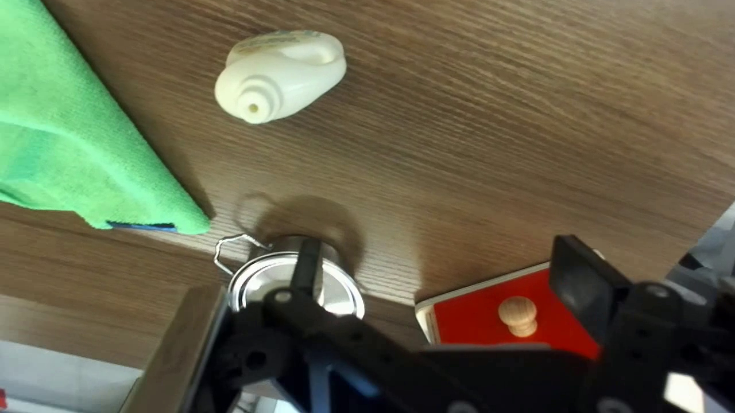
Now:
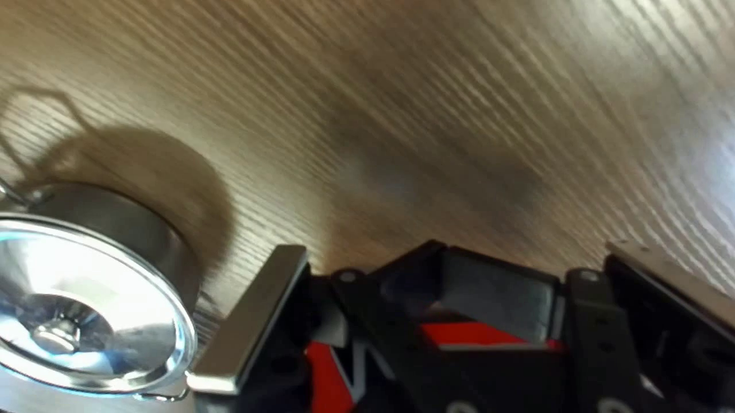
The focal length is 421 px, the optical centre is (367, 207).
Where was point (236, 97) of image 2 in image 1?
[346, 169]
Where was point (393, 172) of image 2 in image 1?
[435, 180]
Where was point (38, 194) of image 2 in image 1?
[271, 245]
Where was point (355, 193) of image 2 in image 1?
[418, 198]
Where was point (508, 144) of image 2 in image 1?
[490, 146]
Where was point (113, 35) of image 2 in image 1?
[287, 160]
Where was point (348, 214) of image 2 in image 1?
[419, 210]
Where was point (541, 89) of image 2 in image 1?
[495, 115]
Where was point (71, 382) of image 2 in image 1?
hidden
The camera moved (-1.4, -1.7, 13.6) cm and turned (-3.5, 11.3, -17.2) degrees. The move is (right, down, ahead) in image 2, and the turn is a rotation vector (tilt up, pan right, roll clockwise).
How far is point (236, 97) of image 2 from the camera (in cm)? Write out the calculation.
Same point in image 1: (346, 169)
Lens distortion: small
With the camera's turn undone = (346, 169) rotated by (3.5, -11.3, 17.2) degrees = (278, 124)
Parallax in x = 278 - 236 = 42 px
Pixels from centre = 278 - 367 = -89 px
Depth = (focal length × move right - pixels from centre × move ahead) / parallax = (421 × (-1.4) - (-89) × 13.6) / 42 = (-589.4 - (-1210.4)) / 42 = 621 / 42 = 14.8 cm
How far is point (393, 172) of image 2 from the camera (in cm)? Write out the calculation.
Same point in image 1: (435, 180)
Lens distortion: small
With the camera's turn undone = (435, 180) rotated by (3.5, -11.3, 17.2) degrees = (361, 164)
Parallax in x = 361 - 393 = -32 px
Pixels from centre = 361 - 367 = -6 px
Depth = (focal length × move right - pixels from centre × move ahead) / parallax = (421 × (-1.4) - (-6) × 13.6) / (-32) = (-589.4 - (-81.6)) / (-32) = -507.8 / (-32) = 15.9 cm
